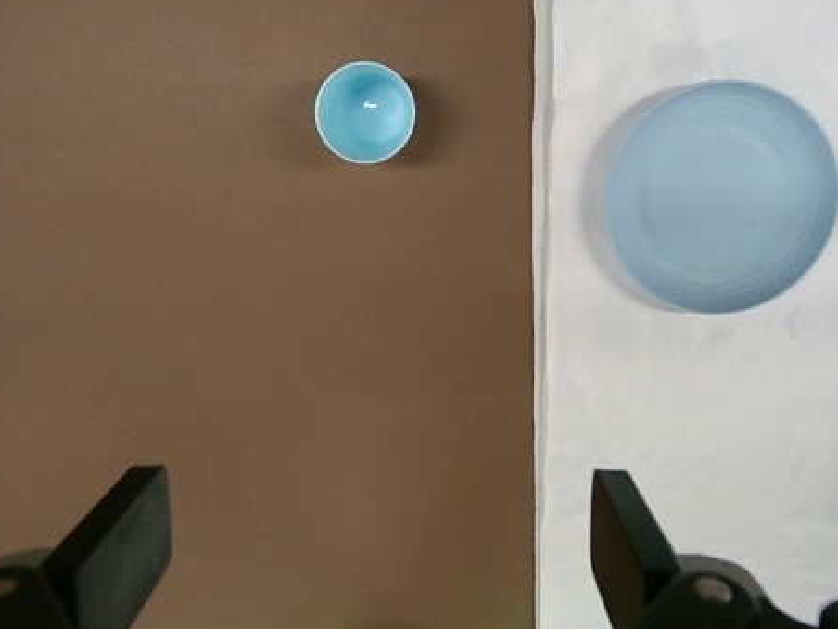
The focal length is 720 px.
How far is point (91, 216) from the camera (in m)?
0.64
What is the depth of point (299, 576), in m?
0.68
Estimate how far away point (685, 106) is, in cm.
60.8
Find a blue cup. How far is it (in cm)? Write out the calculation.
Position in the image: (364, 101)
Endpoints: (365, 62), (365, 162)
Size in pixels = 162 - 62 = 100 px
True size ~ 7.9 cm
Depth = focal length * true size / size in pixels = 720 * 7.9 / 100 = 56.9 cm
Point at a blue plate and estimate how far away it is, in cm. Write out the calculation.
Position in the image: (722, 186)
Endpoints: (638, 280), (806, 112)
Size in pixels = sqrt((806 - 638)**2 + (280 - 112)**2) = 238 px
True size ~ 20.0 cm
Depth = focal length * true size / size in pixels = 720 * 20.0 / 238 = 60.5 cm
